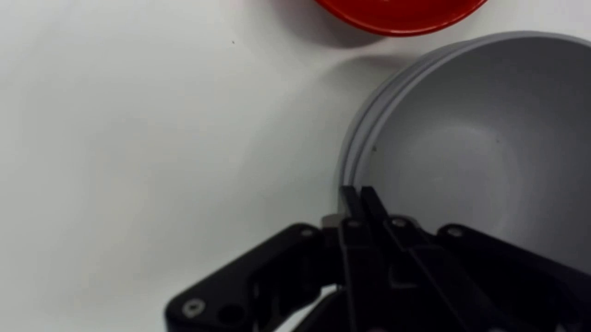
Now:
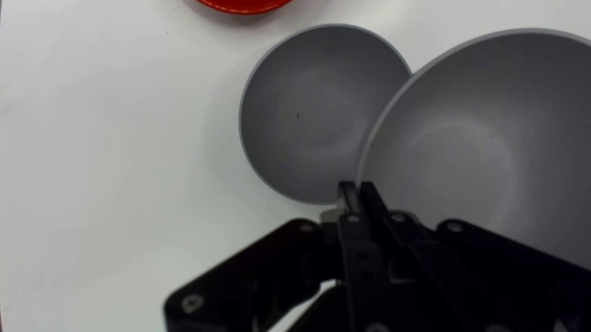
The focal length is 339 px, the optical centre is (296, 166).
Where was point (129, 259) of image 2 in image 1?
out of view
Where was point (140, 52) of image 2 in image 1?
[183, 63]
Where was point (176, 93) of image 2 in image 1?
[227, 132]
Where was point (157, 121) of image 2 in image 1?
[190, 169]
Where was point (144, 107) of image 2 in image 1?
[174, 147]
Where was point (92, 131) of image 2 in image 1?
[82, 173]
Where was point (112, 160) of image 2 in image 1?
[107, 221]
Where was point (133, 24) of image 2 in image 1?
[181, 17]
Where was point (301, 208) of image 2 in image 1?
hidden
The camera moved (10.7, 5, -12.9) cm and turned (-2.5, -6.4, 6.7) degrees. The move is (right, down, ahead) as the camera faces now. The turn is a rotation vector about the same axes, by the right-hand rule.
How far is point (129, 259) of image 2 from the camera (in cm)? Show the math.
In image 1: out of view, so can't triangulate
Depth by eye ≈ 42.5 cm
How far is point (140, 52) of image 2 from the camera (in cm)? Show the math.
In image 1: (183, 63)
Lens distortion: small
Without the rotation = (183, 63) rotated by (2.5, 6.4, -6.7) degrees = (211, 62)
Parallax in x = 211 − 140 = 71 px
Pixels from centre = 211 − 296 = -85 px
Depth = (focal length × move right − pixels from centre × move ahead) ÷ parallax = (339 × 10.7 − (-85) × (-12.9)) ÷ 71 = (3627.3 − 1096.5) ÷ 71 = 2530.8 ÷ 71 = 35.6 cm
